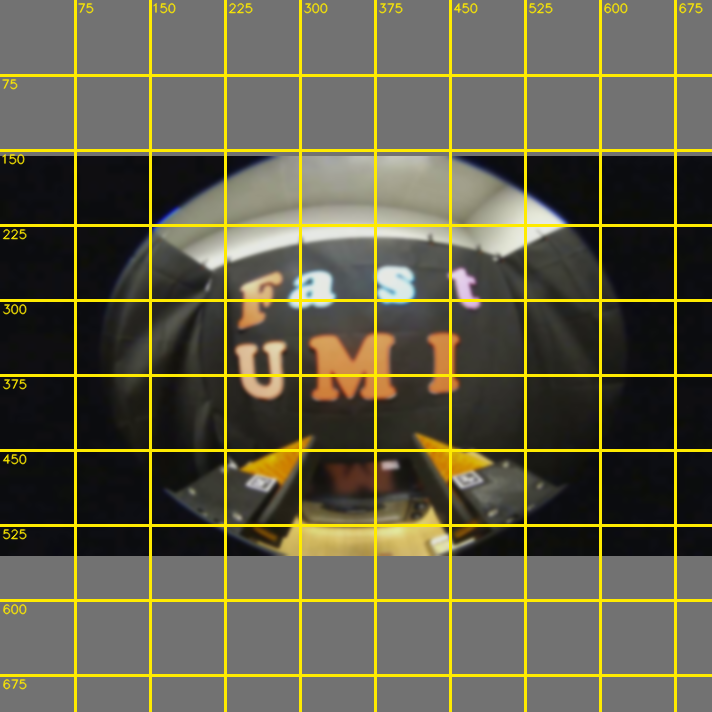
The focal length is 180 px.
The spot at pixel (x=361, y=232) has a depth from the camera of 80.9 centimetres.
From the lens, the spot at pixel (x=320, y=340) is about 72.0 centimetres away.
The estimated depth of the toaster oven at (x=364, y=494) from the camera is 31.1 centimetres.
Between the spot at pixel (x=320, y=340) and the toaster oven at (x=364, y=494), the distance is 63.2 centimetres.
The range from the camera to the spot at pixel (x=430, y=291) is 76.1 centimetres.
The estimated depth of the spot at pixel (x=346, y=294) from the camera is 74.2 centimetres.
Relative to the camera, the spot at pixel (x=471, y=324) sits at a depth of 75.9 centimetres.
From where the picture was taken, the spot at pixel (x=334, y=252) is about 75.7 centimetres away.
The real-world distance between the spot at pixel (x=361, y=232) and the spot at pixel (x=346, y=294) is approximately 56.0 centimetres.
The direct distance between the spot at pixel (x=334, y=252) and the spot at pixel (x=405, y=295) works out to 45.4 centimetres.
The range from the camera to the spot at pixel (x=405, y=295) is 75.1 centimetres.
